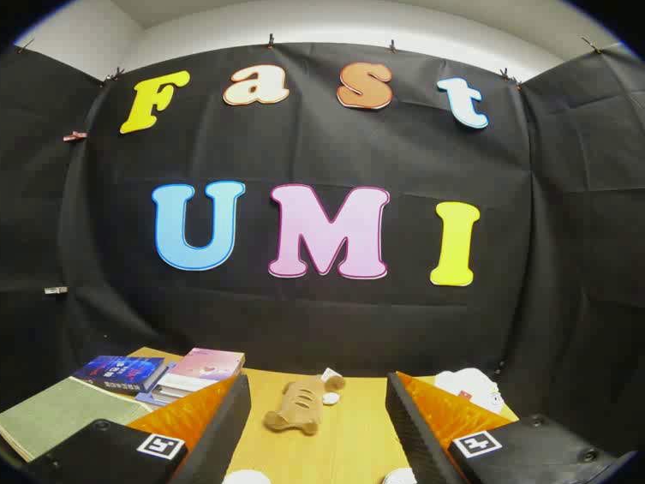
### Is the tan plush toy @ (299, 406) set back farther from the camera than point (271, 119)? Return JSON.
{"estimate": false}

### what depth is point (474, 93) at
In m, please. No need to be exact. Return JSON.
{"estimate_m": 0.90}

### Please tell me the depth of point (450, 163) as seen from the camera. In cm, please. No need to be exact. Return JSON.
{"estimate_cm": 88}

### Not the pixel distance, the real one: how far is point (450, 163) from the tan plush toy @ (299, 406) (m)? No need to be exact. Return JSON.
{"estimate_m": 0.96}

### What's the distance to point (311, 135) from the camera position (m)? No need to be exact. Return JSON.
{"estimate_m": 0.87}

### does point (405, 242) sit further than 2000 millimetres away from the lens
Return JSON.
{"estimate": false}

